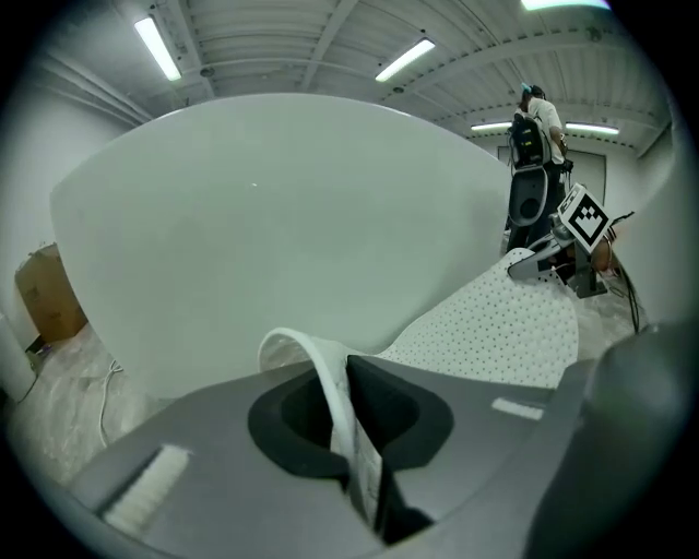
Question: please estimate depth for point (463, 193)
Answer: 15.8 inches

